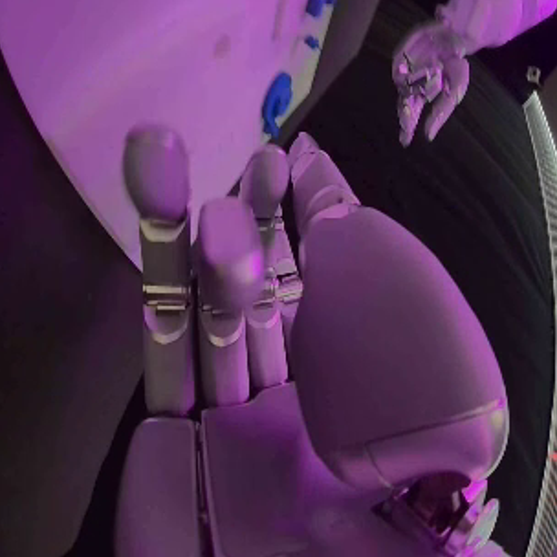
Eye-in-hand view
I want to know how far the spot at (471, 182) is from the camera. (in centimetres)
104.6 centimetres
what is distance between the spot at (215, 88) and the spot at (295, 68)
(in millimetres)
185 millimetres
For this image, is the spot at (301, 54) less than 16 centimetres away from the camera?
no
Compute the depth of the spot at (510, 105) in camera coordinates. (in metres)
1.521 metres
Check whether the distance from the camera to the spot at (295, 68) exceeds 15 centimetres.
yes
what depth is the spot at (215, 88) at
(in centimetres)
18.7 centimetres
